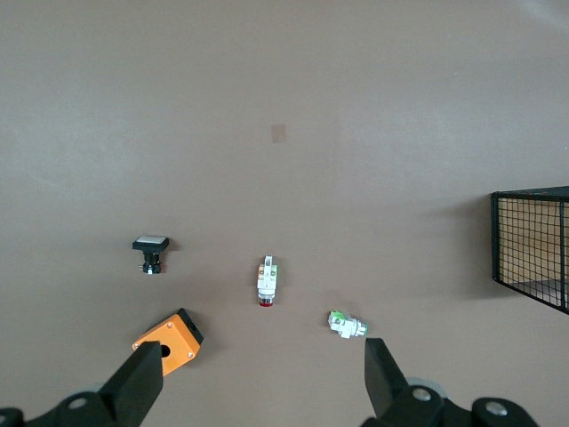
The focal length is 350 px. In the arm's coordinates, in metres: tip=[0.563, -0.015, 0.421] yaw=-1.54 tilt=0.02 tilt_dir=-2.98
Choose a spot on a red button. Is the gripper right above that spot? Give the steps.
Red button: pixel (268, 281)
Going straight down, the gripper lands at: (280, 226)
Offset right in the picture ≈ -0.022 m
Offset up in the picture ≈ -0.085 m
Picture right, in the arm's axes = (cos(yaw), sin(yaw)) = (cos(-1.54), sin(-1.54)) = (0.031, -1.000)
Picture up, in the arm's axes = (-sin(yaw), cos(yaw)) = (1.000, 0.031)
Move = offset right × picture right + offset up × picture up = -0.022 × (0.031, -1.000) + (-0.085) × (1.000, 0.031) = (-0.086, 0.019) m
New position = tip + move = (0.563, -0.015) + (-0.086, 0.019) = (0.477, 0.004) m
Distance to move = √((-0.086)² + 0.019²) = 0.088 m
Lined up (within 0.02 m)? 0.088 ≥ 0.02, so no
